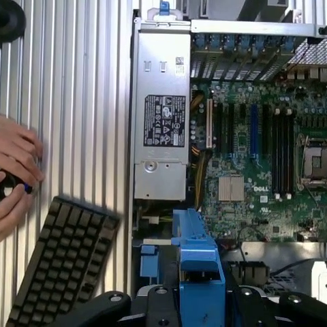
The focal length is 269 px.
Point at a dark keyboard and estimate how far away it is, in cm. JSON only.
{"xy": [61, 262], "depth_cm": 45.2}
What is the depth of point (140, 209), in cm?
36.0
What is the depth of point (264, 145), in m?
0.477
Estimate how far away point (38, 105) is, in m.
0.495
